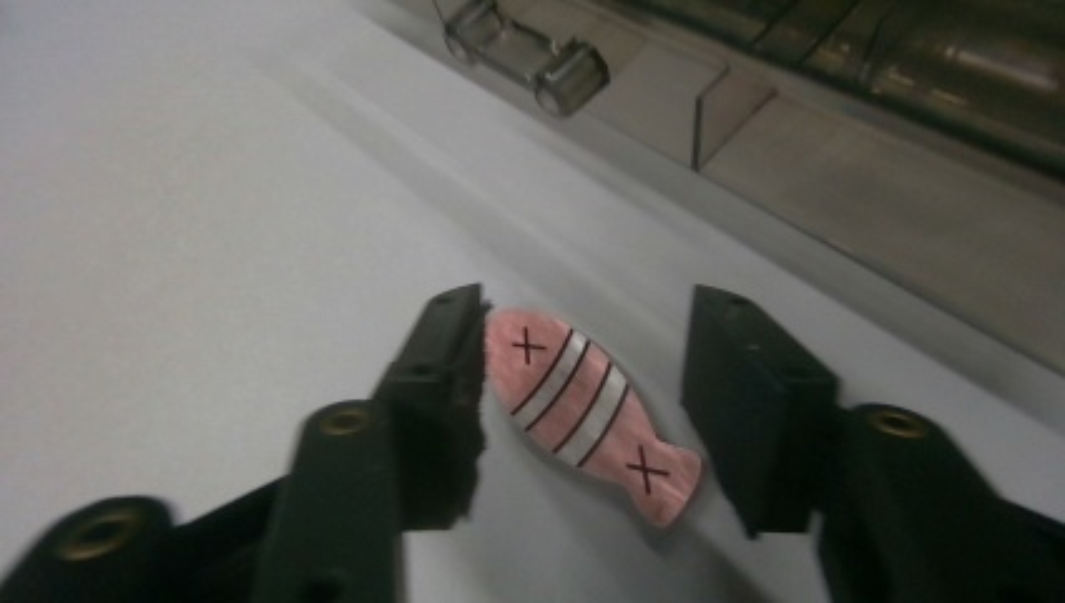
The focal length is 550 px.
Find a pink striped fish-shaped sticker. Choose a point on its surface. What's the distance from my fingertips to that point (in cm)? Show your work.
Where the fingertips would meet: at (574, 332), depth ≈ 11.2 cm
Pink striped fish-shaped sticker: at (561, 383), depth ≈ 11.8 cm
Ahead = object depth - fingertip depth = 11.8 - 11.2 = 0.6 cm
Right of the fingertips ≈ -0.2 cm
Down from the fingertips ≈ 1.1 cm
Straight-line distance = √(ahead² + right² + down²) = √(0.6² + (-0.2)² + 1.1²) = 1.3 cm
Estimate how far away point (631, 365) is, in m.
0.121
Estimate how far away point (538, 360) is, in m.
0.121
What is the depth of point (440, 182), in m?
0.156
